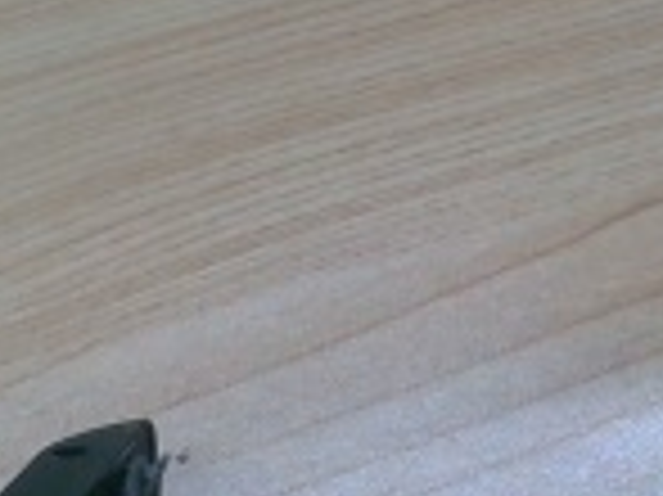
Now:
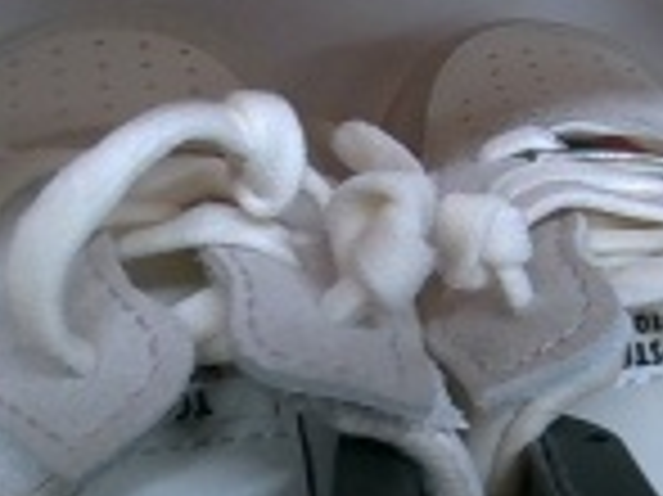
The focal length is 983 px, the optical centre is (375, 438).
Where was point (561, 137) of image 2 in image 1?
out of view
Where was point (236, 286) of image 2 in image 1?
out of view
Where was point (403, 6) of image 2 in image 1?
out of view
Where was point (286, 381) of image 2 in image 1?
out of view
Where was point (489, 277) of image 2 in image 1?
out of view
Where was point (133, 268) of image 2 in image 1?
out of view
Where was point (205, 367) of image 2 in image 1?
out of view
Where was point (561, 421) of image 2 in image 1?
out of view
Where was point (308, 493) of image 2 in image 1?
out of view
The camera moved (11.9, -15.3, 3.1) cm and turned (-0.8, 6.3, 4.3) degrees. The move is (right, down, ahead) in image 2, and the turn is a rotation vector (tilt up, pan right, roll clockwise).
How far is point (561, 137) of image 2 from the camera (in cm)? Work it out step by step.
Same point in image 1: out of view, so can't triangulate
Estimated depth ≈ 12.5 cm
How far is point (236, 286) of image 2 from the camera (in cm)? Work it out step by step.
Same point in image 1: out of view, so can't triangulate
Estimated depth ≈ 8.9 cm
